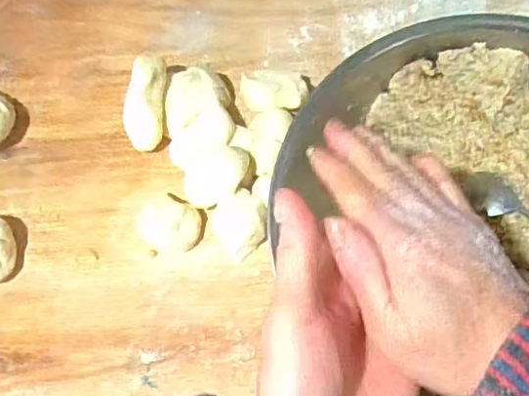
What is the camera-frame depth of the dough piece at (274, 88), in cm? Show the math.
Opposite edges: (239, 92), (309, 88)
True span parallel to the image plane ~ 5.7 cm
Span in pixels = sqrt((309 - 239)**2 + (92 - 88)**2) = 70 px
Focal length ~ 570 px
Depth = focal length * true span / span in pixels = 570 * 5.7 / 70 = 46.4 cm
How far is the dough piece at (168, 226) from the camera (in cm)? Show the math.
Opposite edges: (135, 222), (202, 222)
True span parallel to the image plane ~ 5.2 cm
Span in pixels = 202 - 135 = 67 px
Depth = focal length * true span / span in pixels = 570 * 5.2 / 67 = 44.2 cm
